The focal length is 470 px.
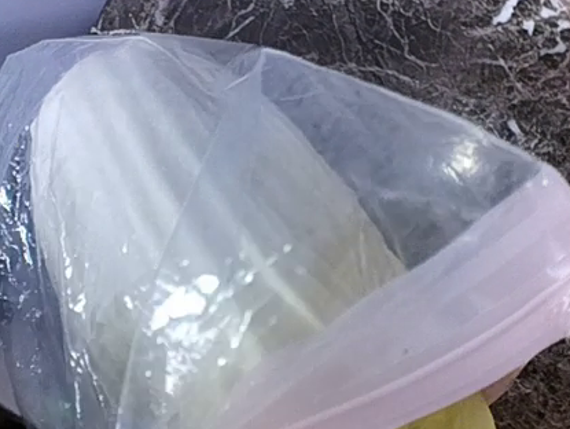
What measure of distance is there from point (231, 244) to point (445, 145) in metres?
0.127

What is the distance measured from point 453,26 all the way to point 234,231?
0.173 metres

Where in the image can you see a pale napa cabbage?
(209,299)

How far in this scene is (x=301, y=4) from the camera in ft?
0.866

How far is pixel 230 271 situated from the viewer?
0.256 feet

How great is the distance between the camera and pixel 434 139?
0.180 meters

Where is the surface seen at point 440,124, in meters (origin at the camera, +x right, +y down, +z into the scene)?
(0.065, -0.039, 0.189)

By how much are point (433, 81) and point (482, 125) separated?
0.109ft

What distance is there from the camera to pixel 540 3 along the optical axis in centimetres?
17.3

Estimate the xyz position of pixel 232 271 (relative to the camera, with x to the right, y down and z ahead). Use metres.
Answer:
(-0.009, 0.009, 0.078)

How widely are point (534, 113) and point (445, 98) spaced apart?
1.62 inches

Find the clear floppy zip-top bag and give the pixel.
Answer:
[154,134]

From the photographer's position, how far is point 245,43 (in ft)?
0.947

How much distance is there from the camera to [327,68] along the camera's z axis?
242mm

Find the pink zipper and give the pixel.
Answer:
[415,354]

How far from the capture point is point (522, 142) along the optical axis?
17.1cm

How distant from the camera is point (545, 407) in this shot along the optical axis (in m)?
0.146
